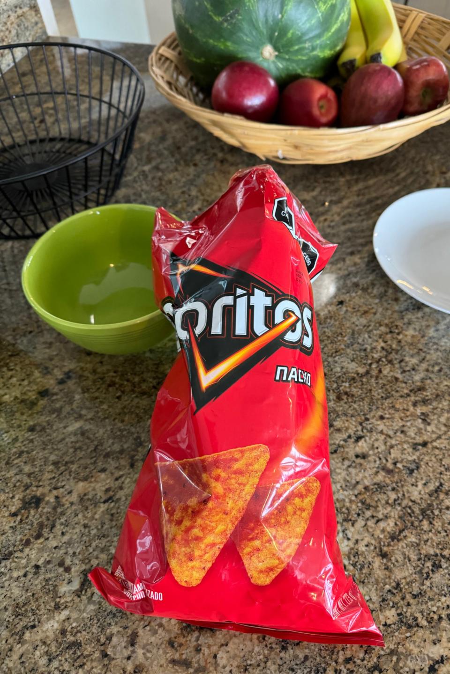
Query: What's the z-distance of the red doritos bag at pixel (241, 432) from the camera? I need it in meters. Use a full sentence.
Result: Along the camera's viewing axis, the red doritos bag at pixel (241, 432) is 0.396 m out.
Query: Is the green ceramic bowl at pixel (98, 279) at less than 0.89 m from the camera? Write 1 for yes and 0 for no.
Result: 1
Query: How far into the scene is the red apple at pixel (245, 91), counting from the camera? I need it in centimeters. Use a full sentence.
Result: The estimated depth of the red apple at pixel (245, 91) from the camera is 65.0 cm.
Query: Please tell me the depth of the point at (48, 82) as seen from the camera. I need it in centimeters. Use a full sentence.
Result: The camera sees the point at (48, 82) at a depth of 89.4 cm.
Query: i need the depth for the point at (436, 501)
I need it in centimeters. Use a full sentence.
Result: Along the camera's viewing axis, the point at (436, 501) is 47.0 cm out.
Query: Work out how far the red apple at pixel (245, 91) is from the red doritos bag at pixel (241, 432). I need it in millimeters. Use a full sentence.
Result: Measured point to point, the red apple at pixel (245, 91) and the red doritos bag at pixel (241, 432) are 416 mm apart.
